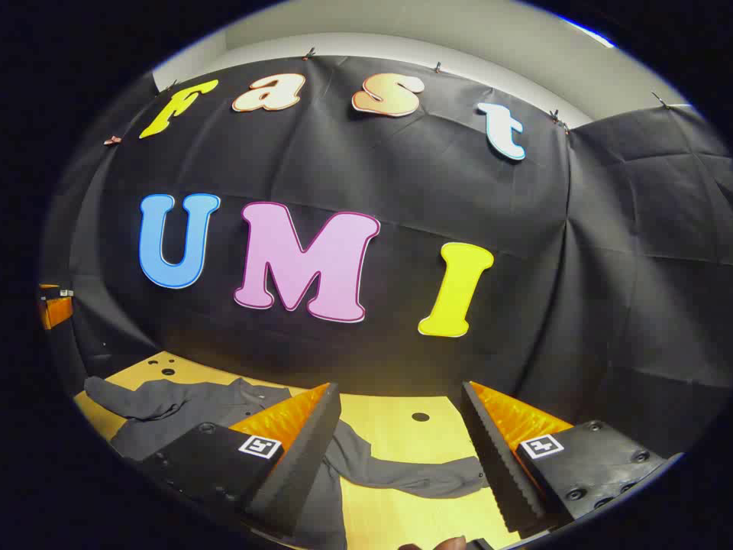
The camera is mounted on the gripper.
Question: How far away from the viewer does the surface at (x=234, y=204) sit?
Answer: Approx. 58.4 cm.

Question: Find the distance between the surface at (x=546, y=230) and the camera.
Answer: Approx. 64.4 cm.

Question: Now find how far the surface at (x=546, y=230) is from the surface at (x=234, y=204).
Answer: Approx. 96.3 cm.

Question: distance camera the surface at (x=393, y=310)
Answer: Approx. 65.4 cm.

Question: How much distance separates the camera from the surface at (x=534, y=220)?
Answer: Approx. 64.1 cm.

Question: Is the surface at (x=283, y=370) in excess of 50 cm from the lens? (Y/N)
Answer: Y.

Question: Tell me how far it is between the surface at (x=283, y=370) and the surface at (x=547, y=351).
Answer: Approx. 84.4 cm.

